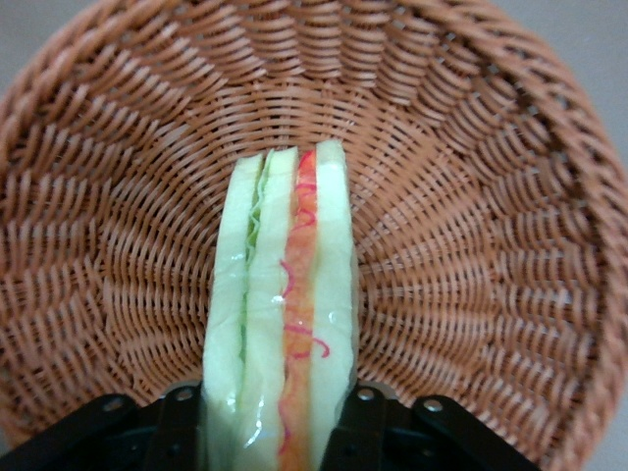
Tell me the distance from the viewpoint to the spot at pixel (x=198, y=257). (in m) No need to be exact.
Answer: 0.20 meters.
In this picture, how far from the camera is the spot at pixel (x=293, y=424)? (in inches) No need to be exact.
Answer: It's roughly 4 inches from the lens.
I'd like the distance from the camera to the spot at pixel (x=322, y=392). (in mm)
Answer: It's roughly 115 millimeters from the lens.
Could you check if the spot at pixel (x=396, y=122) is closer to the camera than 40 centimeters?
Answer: Yes.
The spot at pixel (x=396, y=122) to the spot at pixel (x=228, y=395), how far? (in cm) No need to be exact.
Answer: roughly 14 centimeters
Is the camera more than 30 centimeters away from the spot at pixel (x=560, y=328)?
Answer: No.
